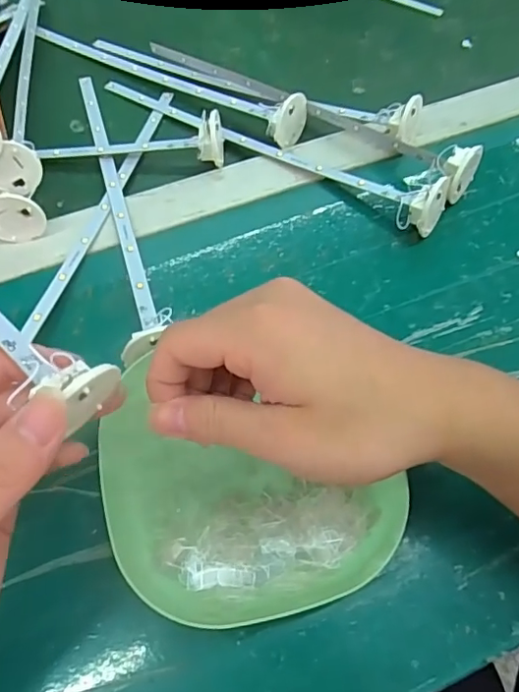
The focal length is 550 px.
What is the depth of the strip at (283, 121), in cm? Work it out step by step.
Edges: (37, 35), (303, 103)
Actual size ≈ 22.1 cm
Size in pixels = sqrt((303 - 37)^2 + (103 - 35)^2) = 275 px
Distance from the camera = focal length * actual size / size in pixels = 550 * 22.1 / 275 = 44.2 cm
